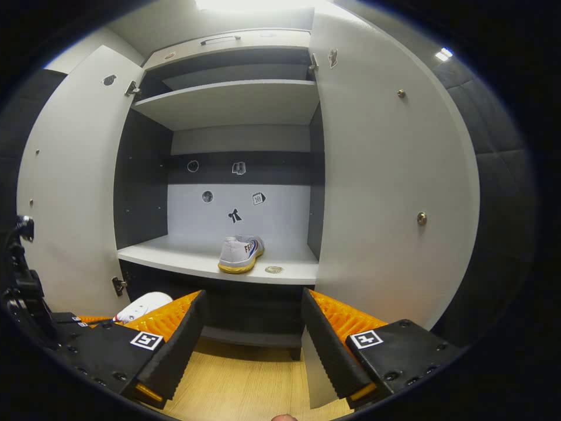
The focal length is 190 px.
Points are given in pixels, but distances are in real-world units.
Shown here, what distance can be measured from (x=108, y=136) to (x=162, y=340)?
1.533ft

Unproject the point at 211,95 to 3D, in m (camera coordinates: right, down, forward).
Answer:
(-0.157, -0.330, 0.357)

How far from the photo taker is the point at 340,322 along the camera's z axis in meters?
0.090

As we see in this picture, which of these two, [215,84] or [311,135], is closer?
[215,84]

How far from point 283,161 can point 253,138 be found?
132 mm

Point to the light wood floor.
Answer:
(242, 386)

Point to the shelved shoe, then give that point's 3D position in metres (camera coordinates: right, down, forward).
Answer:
[241, 254], at (-0.072, 0.092, 0.331)

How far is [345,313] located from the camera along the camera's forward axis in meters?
0.099

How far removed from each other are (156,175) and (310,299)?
592 mm

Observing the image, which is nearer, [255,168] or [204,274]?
[204,274]

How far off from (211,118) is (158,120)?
18.1 centimetres

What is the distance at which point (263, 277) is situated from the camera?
31.3 centimetres

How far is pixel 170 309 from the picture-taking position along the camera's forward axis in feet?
0.308

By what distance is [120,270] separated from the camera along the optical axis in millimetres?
303

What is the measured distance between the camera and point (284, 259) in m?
0.426

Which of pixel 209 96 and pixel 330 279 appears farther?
pixel 209 96

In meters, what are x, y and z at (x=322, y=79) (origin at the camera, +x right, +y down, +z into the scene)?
(0.095, -0.288, 0.273)

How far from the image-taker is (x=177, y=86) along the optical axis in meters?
0.442

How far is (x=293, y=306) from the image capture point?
1.532 ft

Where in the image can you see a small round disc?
(274, 269)
